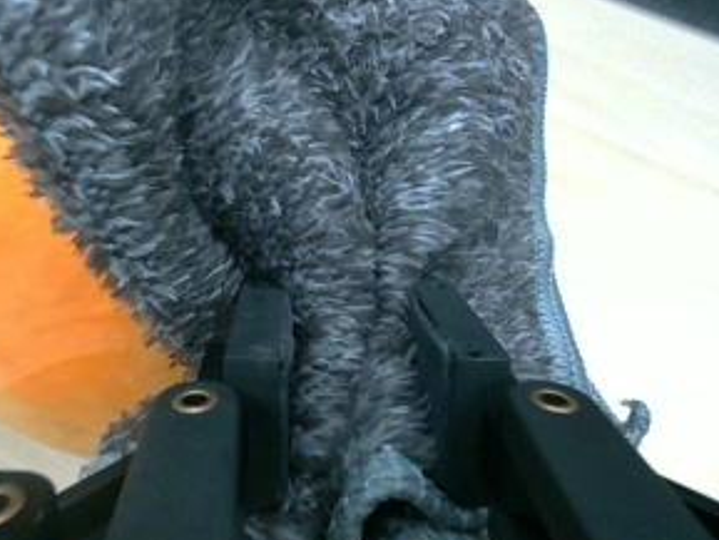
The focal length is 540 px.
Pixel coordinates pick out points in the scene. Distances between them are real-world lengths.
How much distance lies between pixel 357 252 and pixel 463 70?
46 millimetres

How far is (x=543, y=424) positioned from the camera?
6.7cm

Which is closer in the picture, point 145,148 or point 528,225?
point 145,148

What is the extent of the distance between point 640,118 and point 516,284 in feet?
0.843

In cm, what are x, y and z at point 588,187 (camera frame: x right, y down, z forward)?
(11.5, -4.2, 28.9)

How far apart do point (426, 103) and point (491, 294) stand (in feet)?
0.132

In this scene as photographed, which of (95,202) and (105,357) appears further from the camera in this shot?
(105,357)

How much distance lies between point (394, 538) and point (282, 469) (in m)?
0.020

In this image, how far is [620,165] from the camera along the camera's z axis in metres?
0.300

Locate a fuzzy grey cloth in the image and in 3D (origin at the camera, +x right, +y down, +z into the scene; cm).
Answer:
[332,143], at (-0.5, -2.3, 10.0)

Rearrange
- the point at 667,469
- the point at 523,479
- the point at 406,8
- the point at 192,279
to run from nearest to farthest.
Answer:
the point at 523,479, the point at 192,279, the point at 406,8, the point at 667,469

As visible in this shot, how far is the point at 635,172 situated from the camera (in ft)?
0.980

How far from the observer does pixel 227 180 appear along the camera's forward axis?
0.093 m

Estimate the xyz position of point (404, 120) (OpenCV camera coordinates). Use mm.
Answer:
(9, -30, 111)

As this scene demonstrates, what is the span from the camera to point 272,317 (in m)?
0.083

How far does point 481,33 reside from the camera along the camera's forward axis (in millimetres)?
117

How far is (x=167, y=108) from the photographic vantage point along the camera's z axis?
0.270 feet

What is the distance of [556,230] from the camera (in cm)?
27.2
